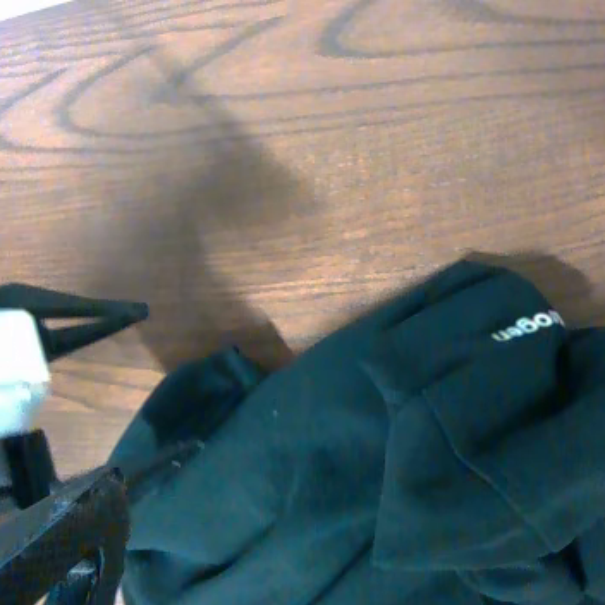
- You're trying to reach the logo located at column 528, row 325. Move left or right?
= right
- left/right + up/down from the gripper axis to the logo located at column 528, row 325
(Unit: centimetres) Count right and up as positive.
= 8.2, -5.5
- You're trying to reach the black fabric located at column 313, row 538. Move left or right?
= left
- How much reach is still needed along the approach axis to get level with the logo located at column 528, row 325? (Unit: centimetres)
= 18.2
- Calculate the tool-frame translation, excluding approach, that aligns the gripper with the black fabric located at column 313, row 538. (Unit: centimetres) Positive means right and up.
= -2.8, -16.8
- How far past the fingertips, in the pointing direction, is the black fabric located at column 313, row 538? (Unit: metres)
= 0.150
